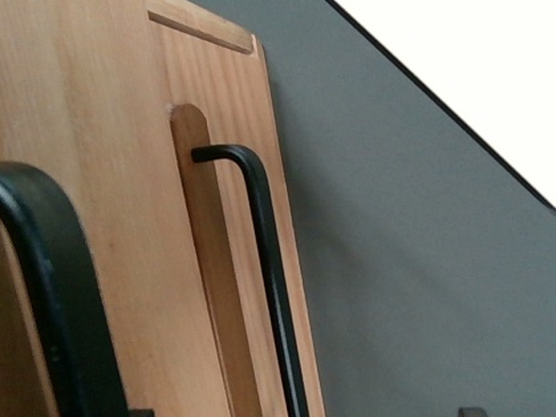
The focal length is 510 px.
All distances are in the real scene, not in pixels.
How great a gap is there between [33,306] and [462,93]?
0.291 m

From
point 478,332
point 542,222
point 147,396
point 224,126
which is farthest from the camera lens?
point 478,332

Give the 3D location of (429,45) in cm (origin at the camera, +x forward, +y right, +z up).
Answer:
(32.9, 9.8, 10.5)

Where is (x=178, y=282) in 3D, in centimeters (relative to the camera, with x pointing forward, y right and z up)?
(22.9, -4.3, -3.3)

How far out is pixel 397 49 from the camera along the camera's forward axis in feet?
1.105

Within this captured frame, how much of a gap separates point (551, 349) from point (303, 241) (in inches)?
7.58

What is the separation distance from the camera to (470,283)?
343 mm

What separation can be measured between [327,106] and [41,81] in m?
0.221

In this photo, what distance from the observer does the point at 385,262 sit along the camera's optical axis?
36.3 cm

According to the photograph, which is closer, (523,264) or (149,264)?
(149,264)

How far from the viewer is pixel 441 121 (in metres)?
0.337

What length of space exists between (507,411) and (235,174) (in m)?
0.256

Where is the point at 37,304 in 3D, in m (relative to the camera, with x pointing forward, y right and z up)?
(0.106, -0.047, -0.019)

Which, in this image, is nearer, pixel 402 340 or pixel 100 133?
pixel 100 133

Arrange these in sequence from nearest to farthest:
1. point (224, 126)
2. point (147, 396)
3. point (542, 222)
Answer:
point (147, 396), point (224, 126), point (542, 222)

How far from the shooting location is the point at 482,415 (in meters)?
0.119

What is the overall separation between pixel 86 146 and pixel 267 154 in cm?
17.7

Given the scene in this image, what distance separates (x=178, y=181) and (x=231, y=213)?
0.167 feet

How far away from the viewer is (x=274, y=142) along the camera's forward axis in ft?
1.219

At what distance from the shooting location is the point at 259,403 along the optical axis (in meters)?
0.281

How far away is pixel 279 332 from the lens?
256 mm

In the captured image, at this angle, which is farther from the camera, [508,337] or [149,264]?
[508,337]

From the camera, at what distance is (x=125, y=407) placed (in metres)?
0.117
